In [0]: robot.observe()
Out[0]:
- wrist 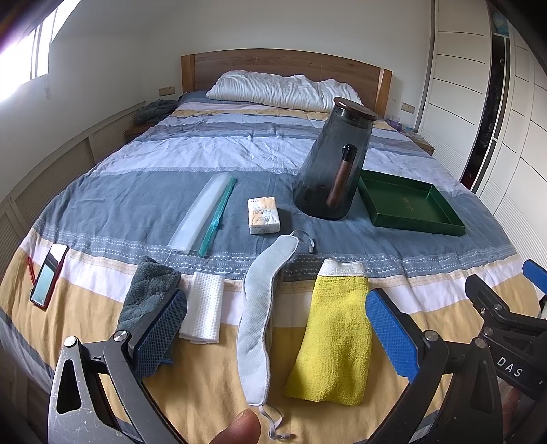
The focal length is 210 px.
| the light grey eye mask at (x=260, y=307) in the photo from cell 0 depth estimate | 0.235 meters |
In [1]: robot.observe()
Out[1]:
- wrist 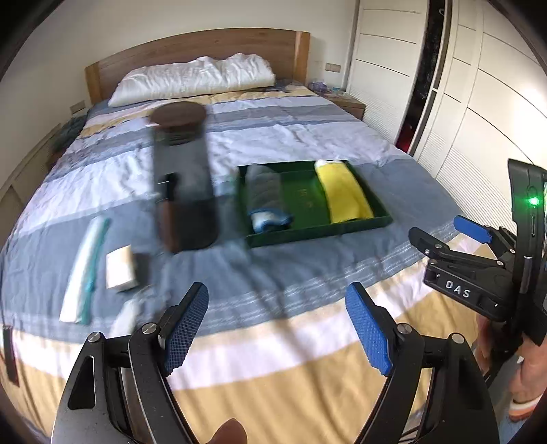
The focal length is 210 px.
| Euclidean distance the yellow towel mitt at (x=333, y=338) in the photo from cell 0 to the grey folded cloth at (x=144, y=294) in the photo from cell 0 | 0.241 meters |
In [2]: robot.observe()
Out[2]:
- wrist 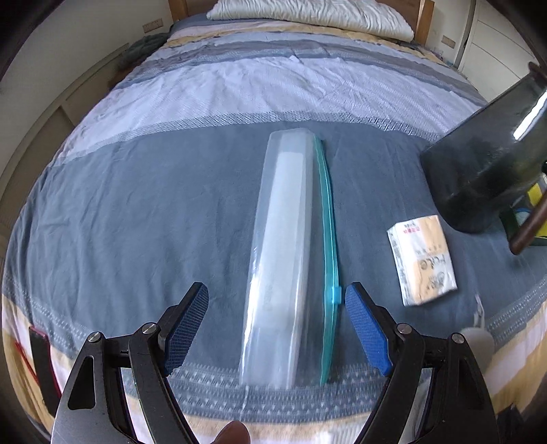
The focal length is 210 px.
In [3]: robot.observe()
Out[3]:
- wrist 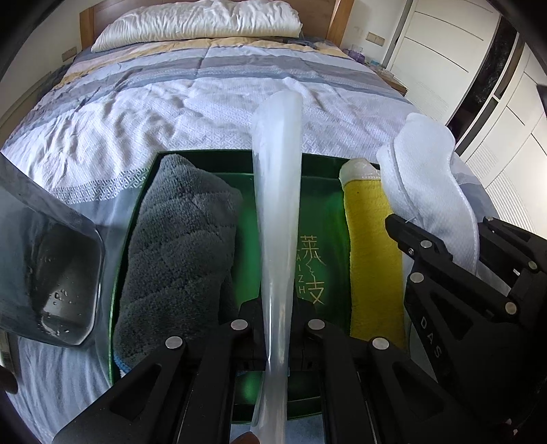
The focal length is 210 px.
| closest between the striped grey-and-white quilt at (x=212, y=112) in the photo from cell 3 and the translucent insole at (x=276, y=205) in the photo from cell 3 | the translucent insole |
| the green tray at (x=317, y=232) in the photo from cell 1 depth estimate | 0.386 meters |
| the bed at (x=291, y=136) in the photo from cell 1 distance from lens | 0.687 meters |
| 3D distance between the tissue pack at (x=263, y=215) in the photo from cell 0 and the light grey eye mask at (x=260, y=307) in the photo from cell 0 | 0.183 meters |
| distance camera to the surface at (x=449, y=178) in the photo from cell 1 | 1.009 meters |
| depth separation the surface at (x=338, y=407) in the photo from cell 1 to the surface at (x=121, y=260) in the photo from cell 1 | 0.092 meters |
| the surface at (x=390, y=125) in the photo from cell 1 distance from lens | 1.351 meters |
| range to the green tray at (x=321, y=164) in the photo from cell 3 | 0.222 meters |
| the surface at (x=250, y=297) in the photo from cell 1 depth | 0.310 meters |
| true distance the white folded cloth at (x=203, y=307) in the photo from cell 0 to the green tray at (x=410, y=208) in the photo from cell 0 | 0.539 meters |
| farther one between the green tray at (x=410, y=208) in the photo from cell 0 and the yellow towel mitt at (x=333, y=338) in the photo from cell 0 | the green tray |
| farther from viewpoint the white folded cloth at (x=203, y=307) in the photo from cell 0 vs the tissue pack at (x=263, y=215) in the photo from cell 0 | the tissue pack |
